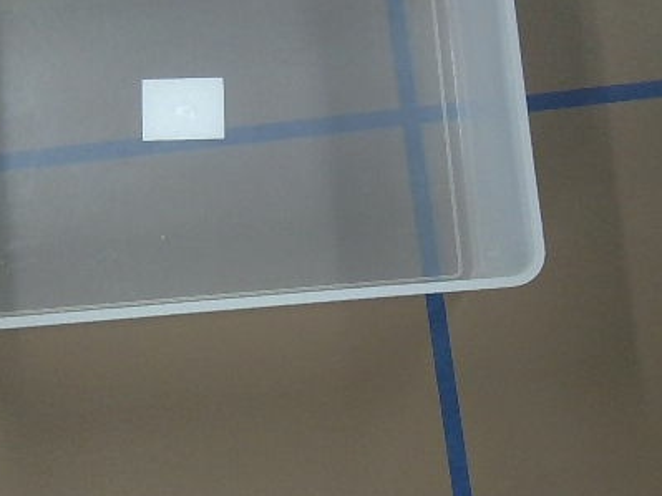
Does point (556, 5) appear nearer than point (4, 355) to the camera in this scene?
No

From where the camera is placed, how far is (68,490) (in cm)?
42.2

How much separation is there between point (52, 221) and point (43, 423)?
116 millimetres

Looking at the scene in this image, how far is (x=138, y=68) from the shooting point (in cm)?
47.1

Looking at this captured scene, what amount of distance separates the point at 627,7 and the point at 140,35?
0.297m

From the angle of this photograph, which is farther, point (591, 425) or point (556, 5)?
point (556, 5)

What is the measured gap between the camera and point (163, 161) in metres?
0.459

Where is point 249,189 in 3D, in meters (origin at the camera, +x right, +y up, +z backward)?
(-0.047, 0.034, -0.456)

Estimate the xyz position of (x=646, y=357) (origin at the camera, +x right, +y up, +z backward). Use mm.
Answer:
(180, -63, -435)

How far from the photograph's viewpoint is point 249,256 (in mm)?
448

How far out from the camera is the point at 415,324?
43.9 cm

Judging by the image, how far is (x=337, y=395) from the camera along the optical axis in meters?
0.431

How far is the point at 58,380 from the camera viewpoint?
1.422 feet

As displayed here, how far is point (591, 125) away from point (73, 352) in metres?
0.330

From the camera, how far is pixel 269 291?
0.443 meters

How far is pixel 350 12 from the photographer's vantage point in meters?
0.477

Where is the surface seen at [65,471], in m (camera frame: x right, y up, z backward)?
(-0.147, -0.124, -0.424)

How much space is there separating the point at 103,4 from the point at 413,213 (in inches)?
8.91

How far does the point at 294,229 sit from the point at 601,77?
0.681ft

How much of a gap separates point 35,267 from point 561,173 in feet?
1.021
